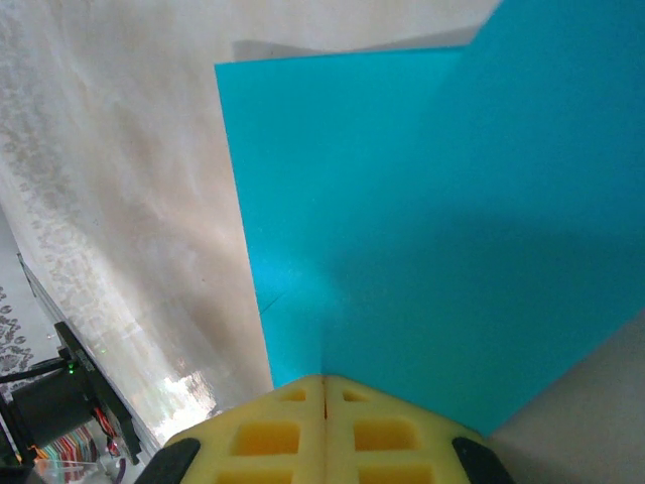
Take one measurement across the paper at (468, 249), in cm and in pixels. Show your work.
True size ≈ 5.7 cm
Endpoints: (432, 50), (500, 424)
Size in pixels = sqrt((500 - 432)^2 + (424 - 50)^2) = 380 px
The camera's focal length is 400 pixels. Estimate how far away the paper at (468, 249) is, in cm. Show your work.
Distance = focal length * true size / size in pixels = 400 * 5.7 / 380 = 6.0 cm
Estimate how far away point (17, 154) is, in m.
0.298
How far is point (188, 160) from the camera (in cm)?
10.5
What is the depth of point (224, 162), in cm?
9.3
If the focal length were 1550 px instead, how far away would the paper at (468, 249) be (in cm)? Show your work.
Distance = focal length * true size / size in pixels = 1550 * 5.7 / 380 = 23.2 cm
